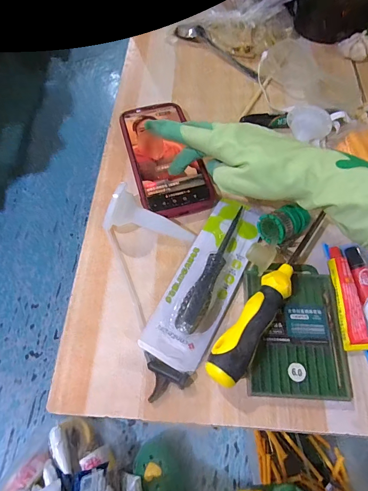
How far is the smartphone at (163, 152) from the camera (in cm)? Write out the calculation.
Edges: (153, 104), (184, 215)
Actual span across the view ≈ 13.7 cm
Span in the image = sqrt((184 - 153)^2 + (215 - 104)^2) = 115 px
Focal length ≈ 320 px
Depth = focal length * actual span / span in the image = 320 * 13.7 / 115 = 38.1 cm
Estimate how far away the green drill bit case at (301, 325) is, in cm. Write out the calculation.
Edges: (299, 265), (299, 398)
Actual span across the view ≈ 12.3 cm
Span in the image = 398 - 265 = 133 px
Depth = focal length * actual span / span in the image = 320 * 12.3 / 133 = 29.6 cm
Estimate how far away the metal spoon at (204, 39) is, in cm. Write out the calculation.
Edges: (176, 28), (257, 74)
Actual span across the view ≈ 14.4 cm
Span in the image = sqrt((257 - 176)^2 + (74 - 28)^2) = 93 px
Depth = focal length * actual span / span in the image = 320 * 14.4 / 93 = 49.5 cm
